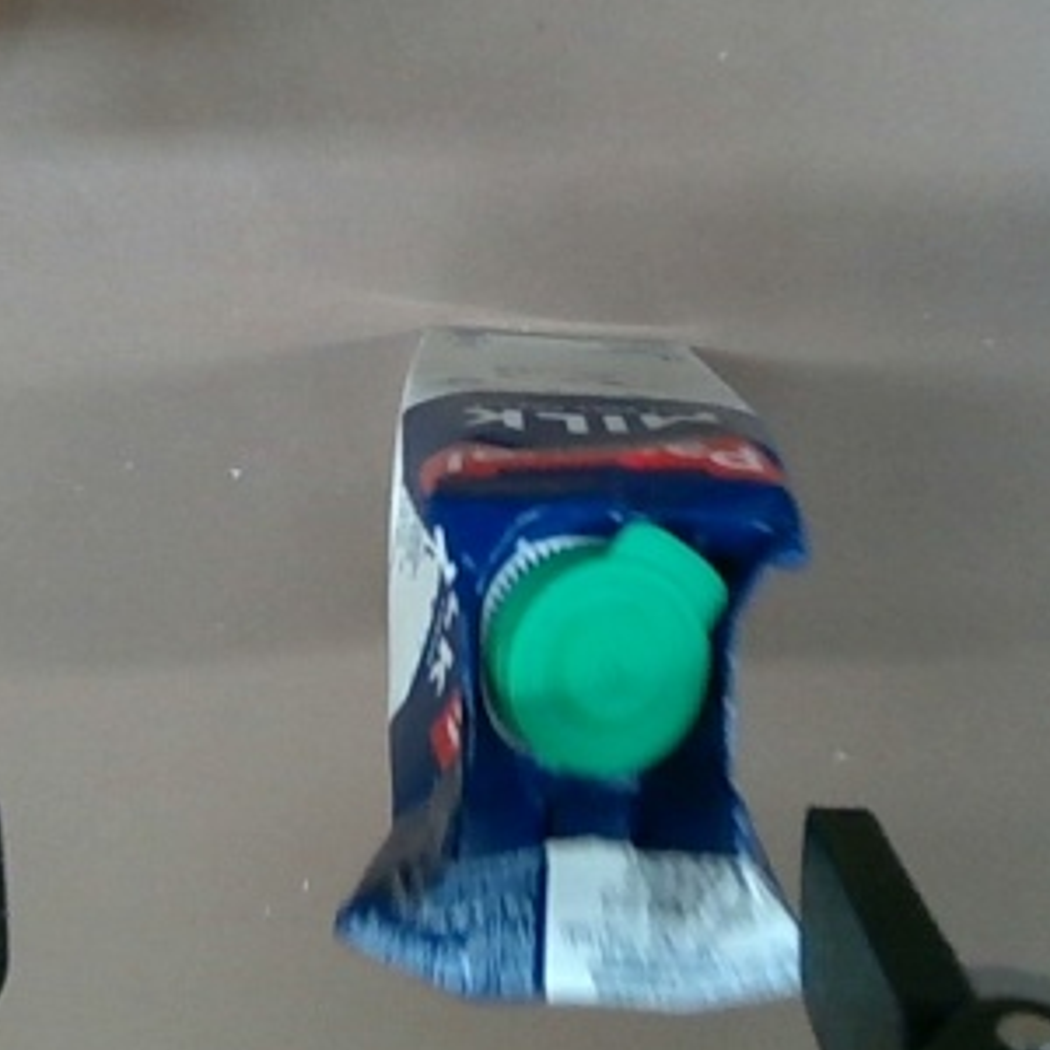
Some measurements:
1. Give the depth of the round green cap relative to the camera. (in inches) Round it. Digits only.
7
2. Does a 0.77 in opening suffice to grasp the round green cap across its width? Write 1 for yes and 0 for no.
0
